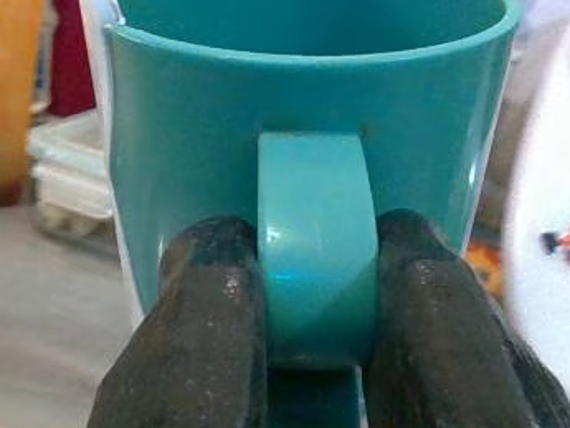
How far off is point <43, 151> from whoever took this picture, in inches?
That's 15.3 inches.
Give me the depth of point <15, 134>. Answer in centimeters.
Approximately 41.3 centimeters.
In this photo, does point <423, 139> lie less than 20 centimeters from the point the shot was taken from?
Yes
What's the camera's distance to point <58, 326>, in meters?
0.327 meters, roughly.
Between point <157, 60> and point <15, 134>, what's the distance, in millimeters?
It's about 350 millimeters.
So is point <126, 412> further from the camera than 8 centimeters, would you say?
No
